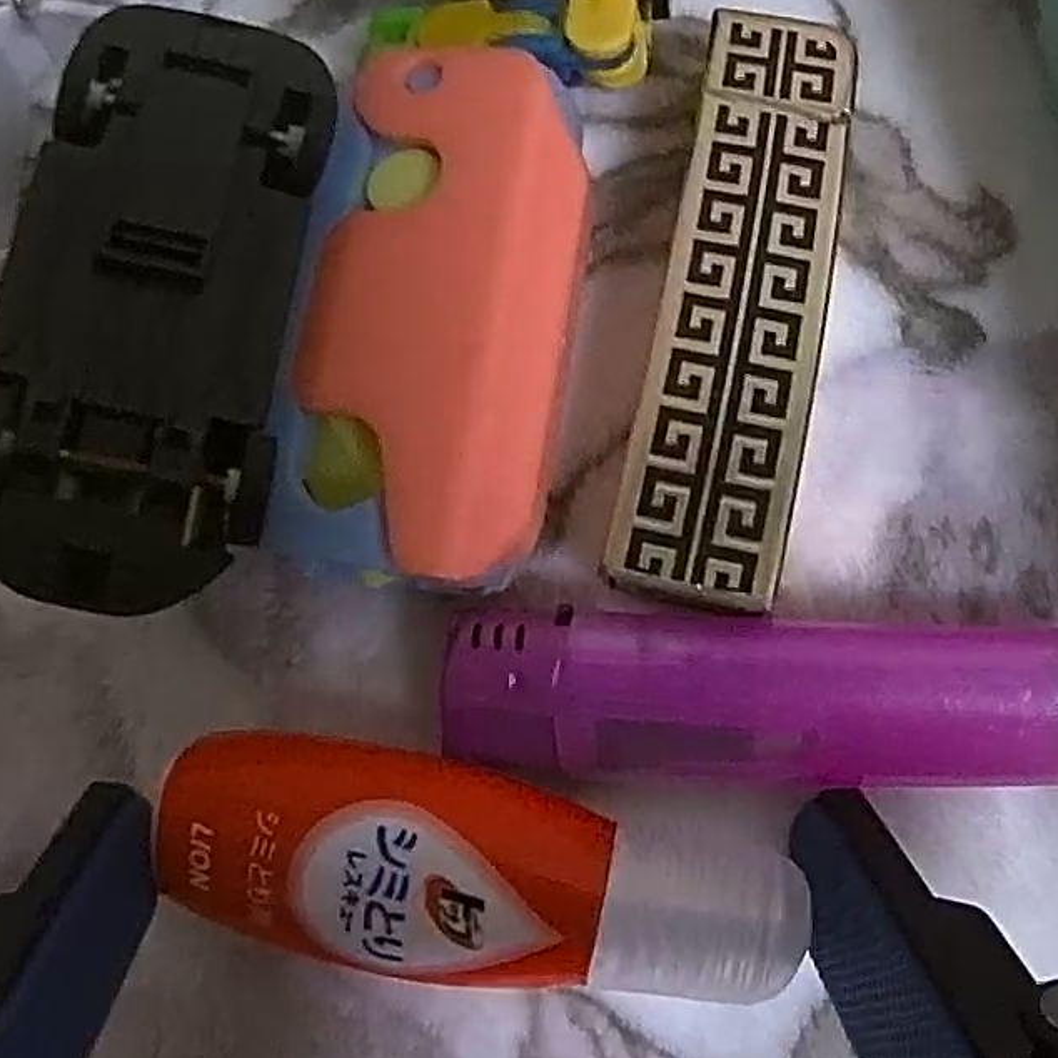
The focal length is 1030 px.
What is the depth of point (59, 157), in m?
0.108
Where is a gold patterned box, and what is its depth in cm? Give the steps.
Location: (738, 314)
Opposite edges: (661, 296), (823, 329)
Size in pixels = √((823 - 661)² + (329 - 296)²) = 165 px
Actual size ≈ 2.0 cm
Depth = focal length × actual size / size in pixels = 1030 × 2.0 / 165 = 12.5 cm
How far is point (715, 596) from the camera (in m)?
0.111
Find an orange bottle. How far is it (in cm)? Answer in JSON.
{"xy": [446, 890], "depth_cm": 10.2}
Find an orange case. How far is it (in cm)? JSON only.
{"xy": [446, 331], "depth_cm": 11.6}
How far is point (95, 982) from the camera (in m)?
0.093
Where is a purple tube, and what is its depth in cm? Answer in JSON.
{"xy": [780, 698], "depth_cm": 10.8}
